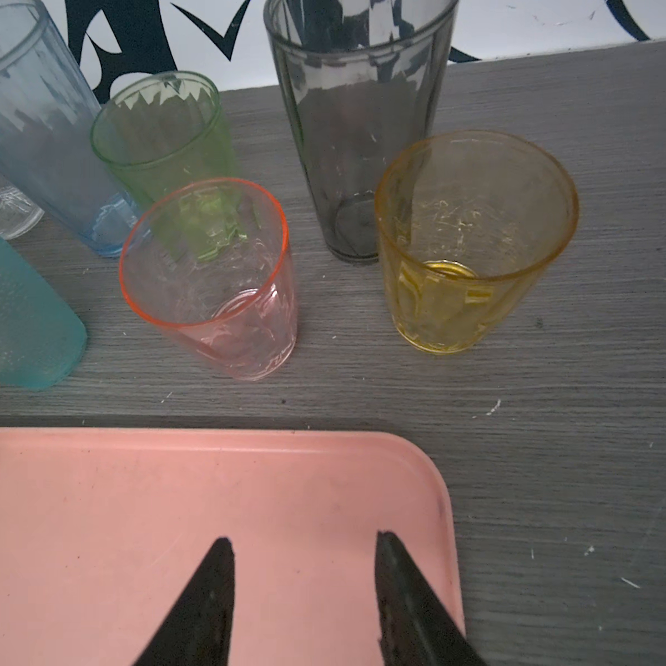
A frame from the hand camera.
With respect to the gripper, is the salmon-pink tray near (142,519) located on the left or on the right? Left
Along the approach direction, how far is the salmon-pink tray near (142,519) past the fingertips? Approx. 8.5 centimeters
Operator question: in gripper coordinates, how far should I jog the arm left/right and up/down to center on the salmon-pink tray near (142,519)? Left by 9.2 centimeters, then down by 9.6 centimeters
